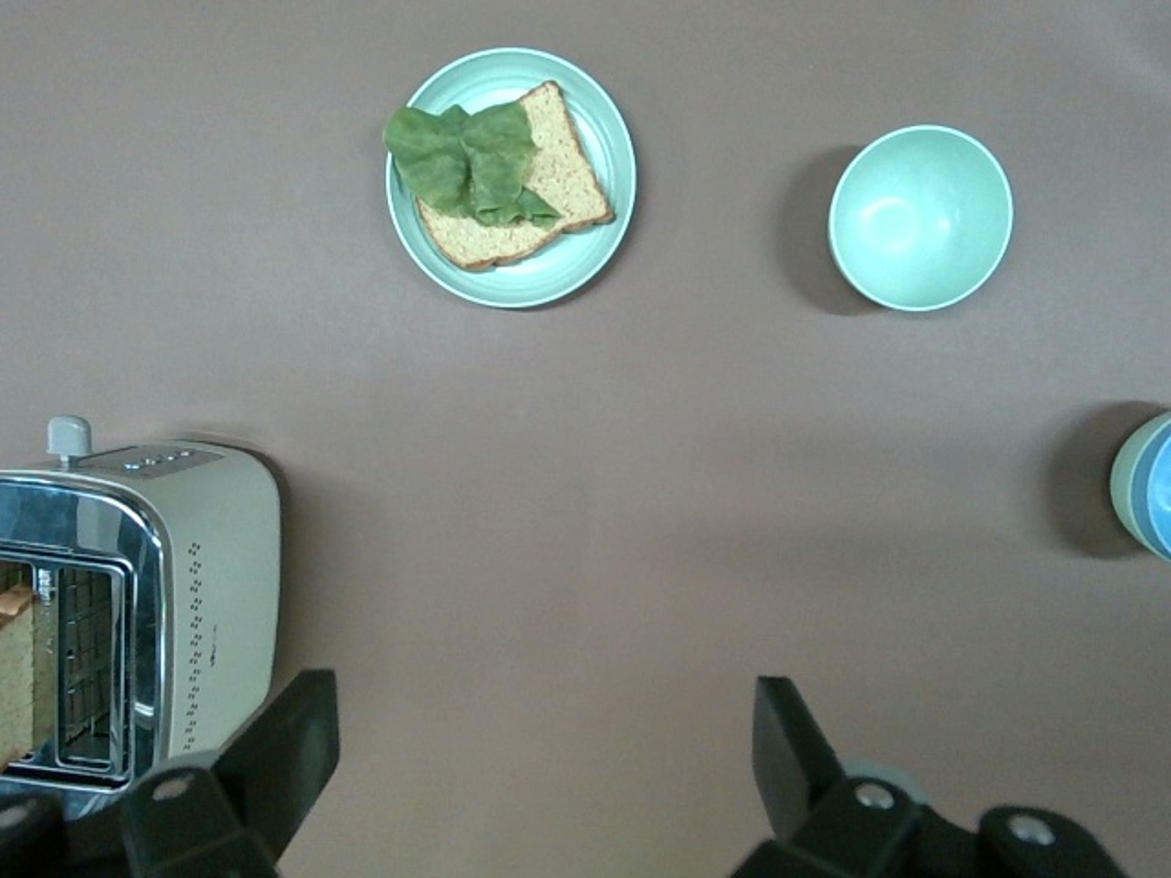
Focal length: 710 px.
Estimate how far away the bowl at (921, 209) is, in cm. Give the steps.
Actual size ~ 13.6 cm
Edge pixels: (921, 125), (921, 310)
Size in the image = 310 - 125 = 185 px
Depth = focal length * actual size / size in the image = 710 * 13.6 / 185 = 52.2 cm
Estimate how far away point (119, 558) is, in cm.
45.2
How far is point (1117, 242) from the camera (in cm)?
57.5
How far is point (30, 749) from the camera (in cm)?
47.6
